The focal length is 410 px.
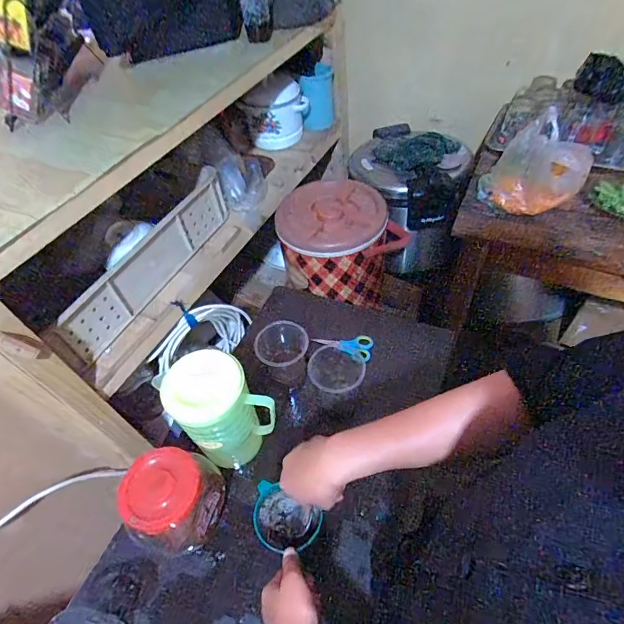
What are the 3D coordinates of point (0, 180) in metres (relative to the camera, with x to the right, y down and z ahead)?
(-0.557, -0.234, 0.741)

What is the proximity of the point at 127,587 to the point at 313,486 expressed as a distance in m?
0.351

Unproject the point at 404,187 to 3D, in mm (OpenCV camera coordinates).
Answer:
(262, -353, 1168)

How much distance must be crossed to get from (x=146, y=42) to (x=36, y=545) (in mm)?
1223

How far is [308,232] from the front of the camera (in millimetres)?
974

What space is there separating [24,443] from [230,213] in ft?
2.323

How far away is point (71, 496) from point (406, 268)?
3.184ft

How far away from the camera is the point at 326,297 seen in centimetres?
104.3

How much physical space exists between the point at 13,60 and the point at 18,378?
1.959 feet

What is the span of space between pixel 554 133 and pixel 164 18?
947 mm

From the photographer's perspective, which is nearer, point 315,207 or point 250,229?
point 315,207

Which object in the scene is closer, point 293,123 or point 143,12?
point 143,12

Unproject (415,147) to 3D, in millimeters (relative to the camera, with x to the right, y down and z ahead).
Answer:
(293, -463, 1166)

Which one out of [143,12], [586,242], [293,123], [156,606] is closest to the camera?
[156,606]

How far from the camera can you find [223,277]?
152.9cm

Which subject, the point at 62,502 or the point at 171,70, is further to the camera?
the point at 171,70

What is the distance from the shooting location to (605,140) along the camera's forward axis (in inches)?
40.82

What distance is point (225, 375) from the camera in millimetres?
548

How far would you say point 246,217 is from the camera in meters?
1.155

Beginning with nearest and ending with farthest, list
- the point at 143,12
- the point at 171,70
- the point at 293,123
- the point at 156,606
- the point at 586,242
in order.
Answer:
1. the point at 156,606
2. the point at 586,242
3. the point at 143,12
4. the point at 171,70
5. the point at 293,123

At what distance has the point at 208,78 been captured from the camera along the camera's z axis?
1.166 metres

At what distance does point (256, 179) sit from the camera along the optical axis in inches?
47.80

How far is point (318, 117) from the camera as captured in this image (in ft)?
4.689
